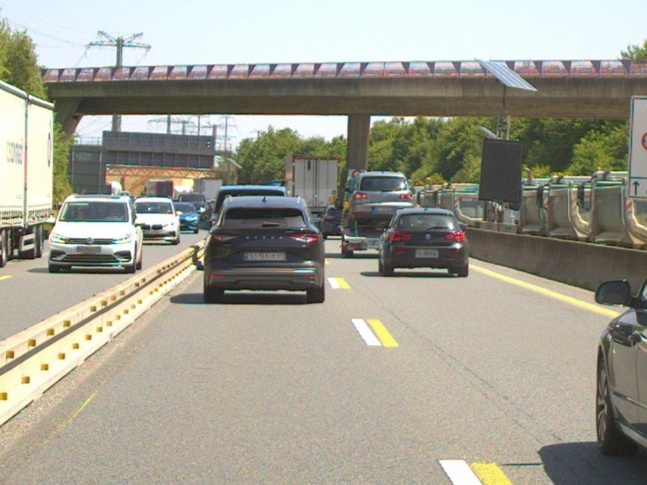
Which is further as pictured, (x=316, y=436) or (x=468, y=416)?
(x=468, y=416)

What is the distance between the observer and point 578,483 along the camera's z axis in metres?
13.8

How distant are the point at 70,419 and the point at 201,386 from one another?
2967 millimetres

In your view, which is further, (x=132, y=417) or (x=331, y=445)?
(x=132, y=417)

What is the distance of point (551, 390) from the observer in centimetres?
2063

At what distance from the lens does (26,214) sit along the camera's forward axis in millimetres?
54525

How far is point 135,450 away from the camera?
15.3 m

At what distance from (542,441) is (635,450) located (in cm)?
147

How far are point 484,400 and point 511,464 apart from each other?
4.73 metres

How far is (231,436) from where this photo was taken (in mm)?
16251

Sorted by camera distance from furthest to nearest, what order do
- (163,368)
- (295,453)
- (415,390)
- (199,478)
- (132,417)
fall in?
1. (163,368)
2. (415,390)
3. (132,417)
4. (295,453)
5. (199,478)

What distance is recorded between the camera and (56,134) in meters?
61.5

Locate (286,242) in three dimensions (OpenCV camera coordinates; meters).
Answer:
(-0.54, 0.00, 36.83)

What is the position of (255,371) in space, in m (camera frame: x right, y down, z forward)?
(-0.60, 1.14, 22.37)

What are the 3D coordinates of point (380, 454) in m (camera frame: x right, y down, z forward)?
(0.34, 1.26, 15.13)

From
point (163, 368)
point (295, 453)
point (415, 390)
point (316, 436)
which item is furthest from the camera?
point (163, 368)

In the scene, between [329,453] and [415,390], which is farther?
[415,390]

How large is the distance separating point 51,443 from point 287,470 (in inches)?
81.1

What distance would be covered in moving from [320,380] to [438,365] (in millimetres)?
2247

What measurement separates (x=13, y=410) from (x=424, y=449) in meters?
2.89

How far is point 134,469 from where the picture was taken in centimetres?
1443

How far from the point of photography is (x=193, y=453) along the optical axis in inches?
599

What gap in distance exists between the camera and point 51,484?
1343cm
